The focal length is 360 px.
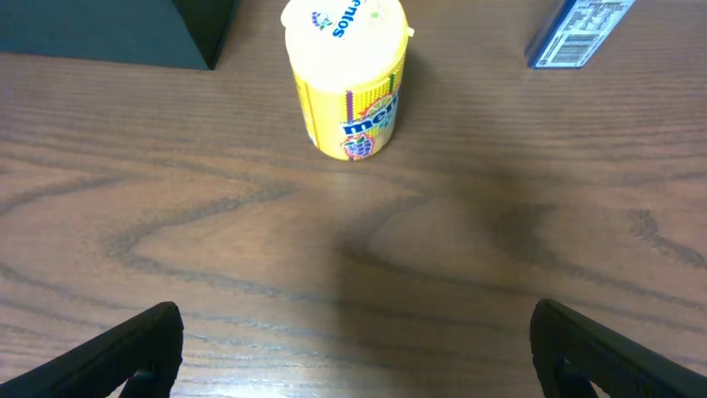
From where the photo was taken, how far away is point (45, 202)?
0.226m

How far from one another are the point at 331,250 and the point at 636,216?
0.599ft

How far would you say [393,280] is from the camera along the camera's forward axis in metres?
0.202

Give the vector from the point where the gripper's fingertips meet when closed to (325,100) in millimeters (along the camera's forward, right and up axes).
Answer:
(76, -12, 81)

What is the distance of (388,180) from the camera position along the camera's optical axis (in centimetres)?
22.5

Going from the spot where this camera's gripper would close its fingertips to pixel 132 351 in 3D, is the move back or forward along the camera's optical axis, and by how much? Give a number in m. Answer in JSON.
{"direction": "back", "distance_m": 0.017}

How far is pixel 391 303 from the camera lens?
19.7 centimetres

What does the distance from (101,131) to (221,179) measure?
9.8 centimetres

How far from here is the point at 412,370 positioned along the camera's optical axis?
184 millimetres

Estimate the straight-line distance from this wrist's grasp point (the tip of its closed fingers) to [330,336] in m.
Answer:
0.105

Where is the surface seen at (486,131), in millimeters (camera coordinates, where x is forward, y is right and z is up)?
(237, 90, 44)

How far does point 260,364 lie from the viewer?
0.188 meters

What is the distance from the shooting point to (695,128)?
0.233 m

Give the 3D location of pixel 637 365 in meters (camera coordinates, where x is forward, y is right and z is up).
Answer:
(0.062, 0.050, -0.029)

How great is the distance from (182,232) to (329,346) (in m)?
0.110

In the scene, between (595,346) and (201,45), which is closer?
(595,346)

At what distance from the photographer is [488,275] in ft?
0.660

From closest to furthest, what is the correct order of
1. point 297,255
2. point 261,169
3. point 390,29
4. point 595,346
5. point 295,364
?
point 595,346 < point 390,29 < point 295,364 < point 297,255 < point 261,169

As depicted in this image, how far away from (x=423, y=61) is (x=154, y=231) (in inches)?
8.45

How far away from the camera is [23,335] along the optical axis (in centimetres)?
19.6

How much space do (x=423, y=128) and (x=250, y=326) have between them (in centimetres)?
16.2

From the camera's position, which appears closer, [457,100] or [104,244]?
[104,244]

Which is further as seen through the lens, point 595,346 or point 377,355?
point 377,355

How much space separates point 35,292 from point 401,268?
0.211 meters

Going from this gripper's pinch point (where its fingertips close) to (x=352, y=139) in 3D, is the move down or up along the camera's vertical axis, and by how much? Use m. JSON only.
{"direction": "up", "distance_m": 0.067}

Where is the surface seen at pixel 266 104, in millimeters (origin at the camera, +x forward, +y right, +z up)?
(250, -58, 65)

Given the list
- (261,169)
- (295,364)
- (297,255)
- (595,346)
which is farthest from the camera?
(261,169)
